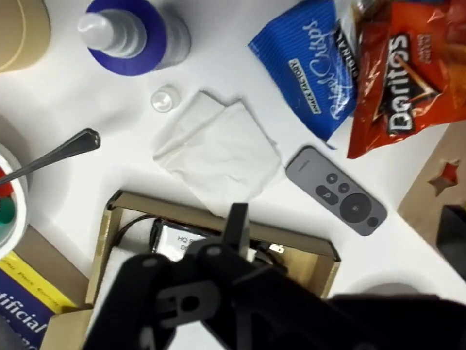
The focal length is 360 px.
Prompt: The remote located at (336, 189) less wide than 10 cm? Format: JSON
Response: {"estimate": true}

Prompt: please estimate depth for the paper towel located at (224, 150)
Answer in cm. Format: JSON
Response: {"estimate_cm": 39.8}

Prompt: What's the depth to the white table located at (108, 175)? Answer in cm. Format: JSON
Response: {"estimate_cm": 39.9}

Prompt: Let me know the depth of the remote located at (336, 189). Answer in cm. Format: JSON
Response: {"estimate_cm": 42.3}

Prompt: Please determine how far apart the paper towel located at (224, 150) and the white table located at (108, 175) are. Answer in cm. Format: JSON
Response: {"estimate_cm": 13.3}

